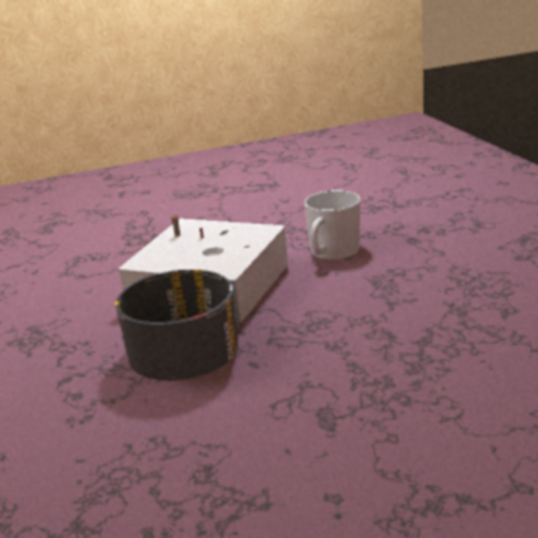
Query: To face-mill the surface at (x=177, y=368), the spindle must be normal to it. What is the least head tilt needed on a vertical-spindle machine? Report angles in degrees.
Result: 89
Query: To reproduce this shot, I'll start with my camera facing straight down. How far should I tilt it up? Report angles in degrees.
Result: 64
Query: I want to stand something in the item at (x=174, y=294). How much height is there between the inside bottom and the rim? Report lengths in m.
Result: 0.073
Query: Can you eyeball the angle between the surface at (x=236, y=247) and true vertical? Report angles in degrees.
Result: 90
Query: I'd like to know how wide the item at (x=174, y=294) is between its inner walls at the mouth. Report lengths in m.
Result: 0.132
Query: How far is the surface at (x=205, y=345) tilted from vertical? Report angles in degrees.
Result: 1
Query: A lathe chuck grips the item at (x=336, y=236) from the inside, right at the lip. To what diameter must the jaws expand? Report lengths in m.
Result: 0.078
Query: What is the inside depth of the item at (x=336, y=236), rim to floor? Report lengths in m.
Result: 0.074
